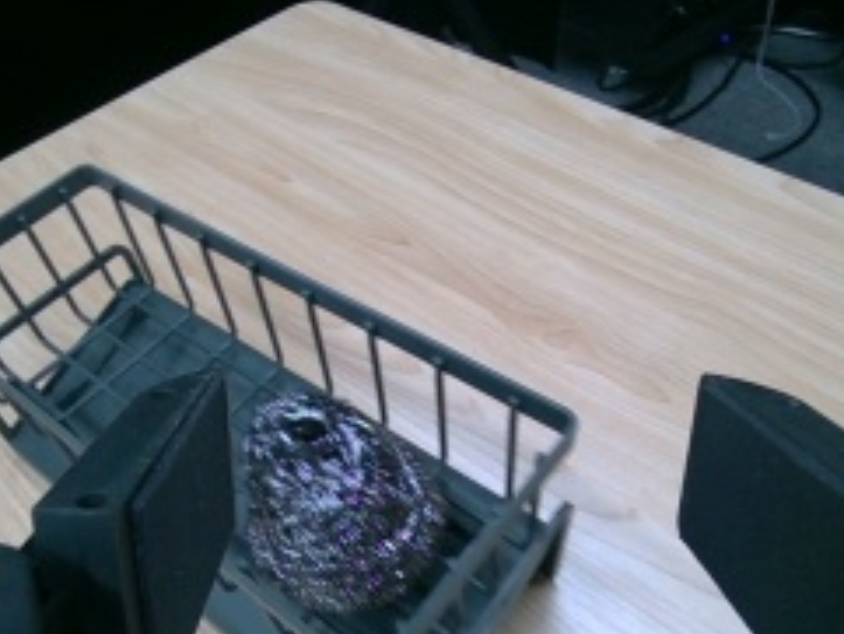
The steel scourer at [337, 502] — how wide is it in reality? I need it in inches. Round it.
That'd be about 2 in.
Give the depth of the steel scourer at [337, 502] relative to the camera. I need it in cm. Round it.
It's about 20 cm away.
